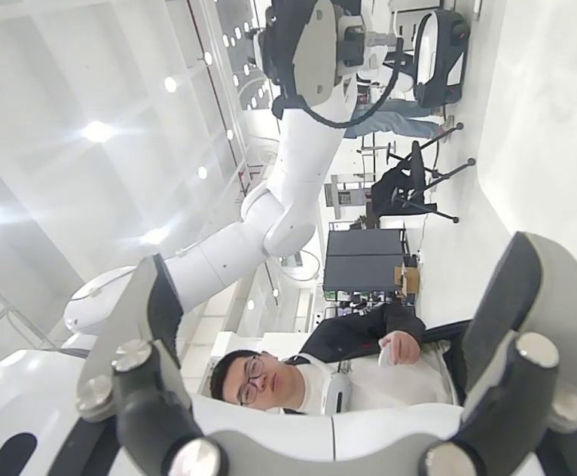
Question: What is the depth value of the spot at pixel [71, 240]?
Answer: 453.5cm.

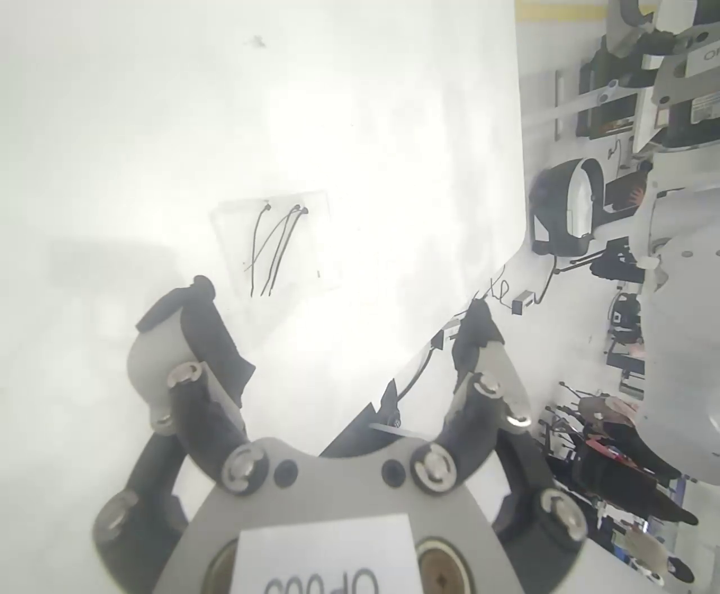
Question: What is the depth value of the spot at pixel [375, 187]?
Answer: 31.5cm.

